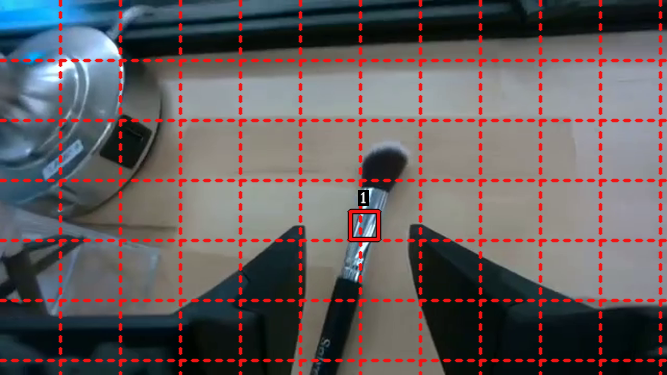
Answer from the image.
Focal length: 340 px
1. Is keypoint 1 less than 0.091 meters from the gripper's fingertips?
Yes.
